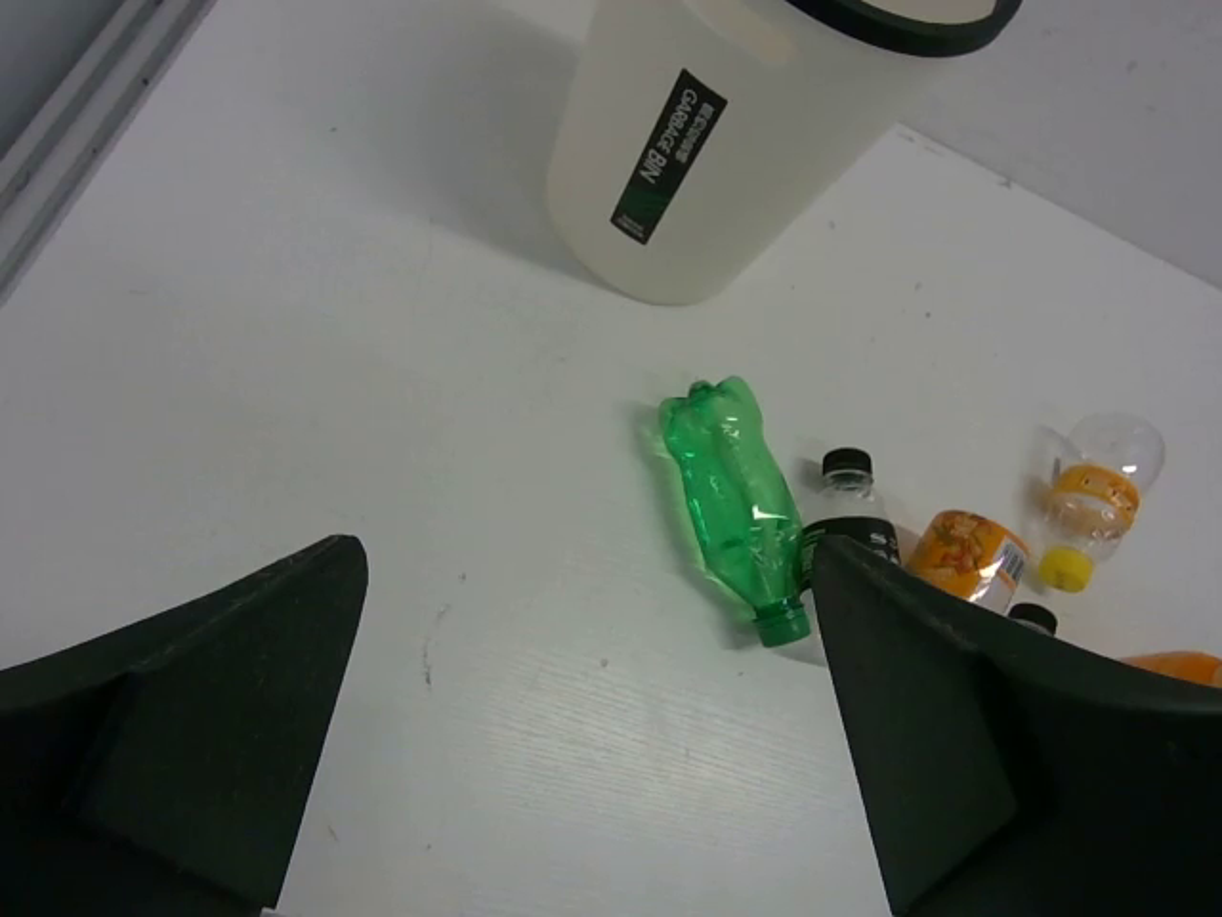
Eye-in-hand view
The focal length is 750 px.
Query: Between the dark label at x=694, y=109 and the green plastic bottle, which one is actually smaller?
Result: dark label
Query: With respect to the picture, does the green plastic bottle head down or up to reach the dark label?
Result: up
